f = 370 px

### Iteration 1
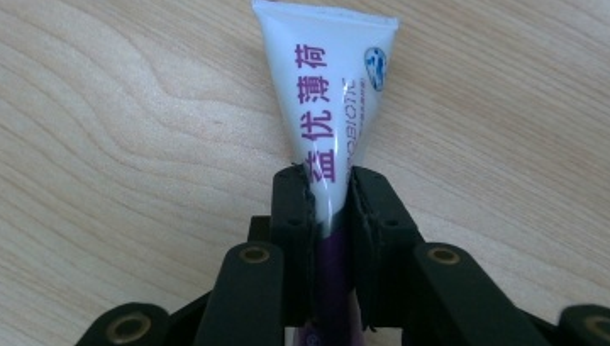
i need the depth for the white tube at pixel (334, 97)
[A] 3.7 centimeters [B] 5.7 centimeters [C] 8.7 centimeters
[C] 8.7 centimeters
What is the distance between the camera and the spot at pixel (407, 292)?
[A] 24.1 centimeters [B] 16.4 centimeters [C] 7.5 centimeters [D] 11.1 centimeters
[C] 7.5 centimeters

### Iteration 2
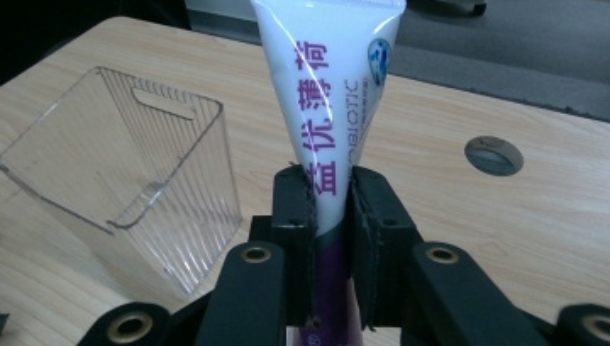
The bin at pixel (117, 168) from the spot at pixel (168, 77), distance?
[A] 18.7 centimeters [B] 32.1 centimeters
[A] 18.7 centimeters

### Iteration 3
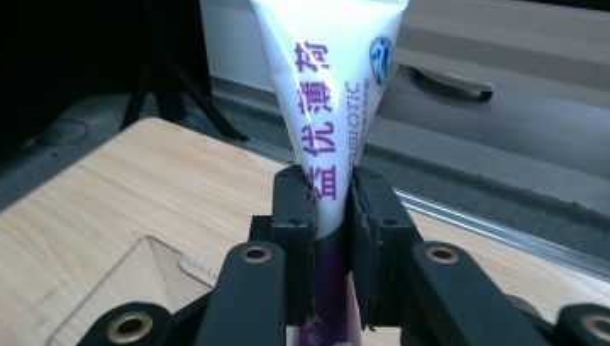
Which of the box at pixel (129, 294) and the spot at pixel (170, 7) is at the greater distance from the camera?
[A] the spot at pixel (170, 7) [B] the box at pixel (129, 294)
[A] the spot at pixel (170, 7)
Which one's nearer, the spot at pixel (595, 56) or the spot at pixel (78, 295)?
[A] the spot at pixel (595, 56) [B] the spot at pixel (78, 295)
[B] the spot at pixel (78, 295)
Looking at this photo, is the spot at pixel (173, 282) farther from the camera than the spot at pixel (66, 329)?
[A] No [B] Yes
[B] Yes
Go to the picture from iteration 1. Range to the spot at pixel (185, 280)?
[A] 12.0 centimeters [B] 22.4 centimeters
[A] 12.0 centimeters
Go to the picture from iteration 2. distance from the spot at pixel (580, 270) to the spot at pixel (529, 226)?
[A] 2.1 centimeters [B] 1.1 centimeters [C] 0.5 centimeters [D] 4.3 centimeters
[D] 4.3 centimeters

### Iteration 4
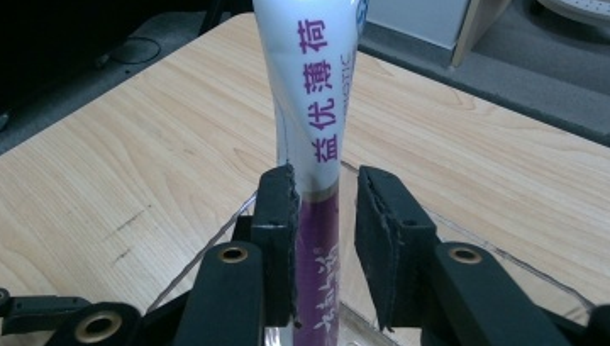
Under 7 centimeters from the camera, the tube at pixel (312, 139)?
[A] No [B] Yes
[A] No
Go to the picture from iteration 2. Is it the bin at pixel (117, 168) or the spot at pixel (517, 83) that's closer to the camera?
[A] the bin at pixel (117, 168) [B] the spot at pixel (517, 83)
[A] the bin at pixel (117, 168)
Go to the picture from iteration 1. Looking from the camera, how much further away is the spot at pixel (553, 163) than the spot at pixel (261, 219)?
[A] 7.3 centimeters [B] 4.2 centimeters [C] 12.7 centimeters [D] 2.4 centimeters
[B] 4.2 centimeters
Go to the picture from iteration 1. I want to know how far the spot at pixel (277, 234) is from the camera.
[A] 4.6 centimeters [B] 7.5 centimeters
[B] 7.5 centimeters
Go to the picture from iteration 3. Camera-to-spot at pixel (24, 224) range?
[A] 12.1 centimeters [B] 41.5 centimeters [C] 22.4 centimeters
[B] 41.5 centimeters
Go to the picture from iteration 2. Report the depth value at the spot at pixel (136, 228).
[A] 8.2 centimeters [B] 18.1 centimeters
[B] 18.1 centimeters
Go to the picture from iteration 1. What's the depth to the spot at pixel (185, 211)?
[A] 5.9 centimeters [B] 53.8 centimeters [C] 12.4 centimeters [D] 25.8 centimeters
[C] 12.4 centimeters
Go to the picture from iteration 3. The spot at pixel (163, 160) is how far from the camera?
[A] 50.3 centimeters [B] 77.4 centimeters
[A] 50.3 centimeters
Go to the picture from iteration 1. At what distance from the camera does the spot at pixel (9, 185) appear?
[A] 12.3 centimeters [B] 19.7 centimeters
[A] 12.3 centimeters
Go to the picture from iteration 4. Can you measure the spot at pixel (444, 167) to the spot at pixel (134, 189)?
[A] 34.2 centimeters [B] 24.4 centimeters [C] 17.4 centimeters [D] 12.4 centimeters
[B] 24.4 centimeters
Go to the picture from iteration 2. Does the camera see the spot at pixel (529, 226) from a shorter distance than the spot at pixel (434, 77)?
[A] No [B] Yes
[B] Yes
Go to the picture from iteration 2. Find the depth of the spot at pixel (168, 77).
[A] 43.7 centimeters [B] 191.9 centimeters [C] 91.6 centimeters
[A] 43.7 centimeters
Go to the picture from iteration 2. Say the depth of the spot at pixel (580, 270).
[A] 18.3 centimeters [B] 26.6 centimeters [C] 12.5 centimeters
[B] 26.6 centimeters
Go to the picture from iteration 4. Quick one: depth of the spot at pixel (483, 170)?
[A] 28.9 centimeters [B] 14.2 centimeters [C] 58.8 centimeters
[A] 28.9 centimeters
